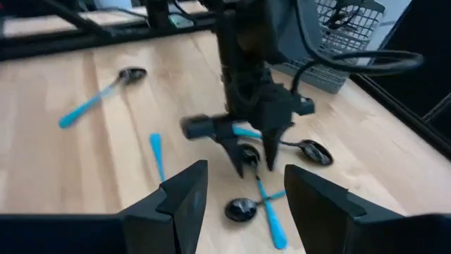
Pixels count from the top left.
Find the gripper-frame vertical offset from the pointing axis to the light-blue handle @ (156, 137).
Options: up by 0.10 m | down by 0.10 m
down by 0.10 m
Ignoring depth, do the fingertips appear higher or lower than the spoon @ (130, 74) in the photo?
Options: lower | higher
lower
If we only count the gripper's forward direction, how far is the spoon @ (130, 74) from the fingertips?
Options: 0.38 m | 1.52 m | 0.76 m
0.38 m
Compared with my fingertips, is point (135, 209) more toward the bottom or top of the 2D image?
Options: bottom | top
bottom
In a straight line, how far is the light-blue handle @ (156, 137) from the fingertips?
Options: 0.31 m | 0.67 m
0.31 m
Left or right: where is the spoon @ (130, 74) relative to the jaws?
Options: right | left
left
